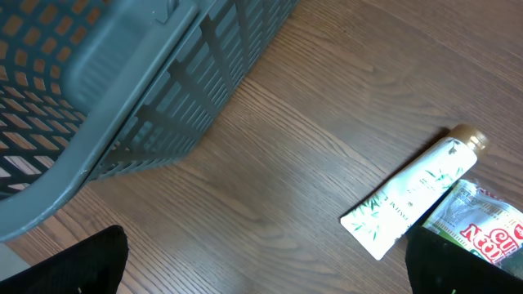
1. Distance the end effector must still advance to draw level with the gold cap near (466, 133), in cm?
25.0 cm forward.
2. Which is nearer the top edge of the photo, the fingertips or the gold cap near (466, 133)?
The gold cap near (466, 133).
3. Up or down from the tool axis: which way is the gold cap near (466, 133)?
Down.
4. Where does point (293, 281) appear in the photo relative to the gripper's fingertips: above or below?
Below.
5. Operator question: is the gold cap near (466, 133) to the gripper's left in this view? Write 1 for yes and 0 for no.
0
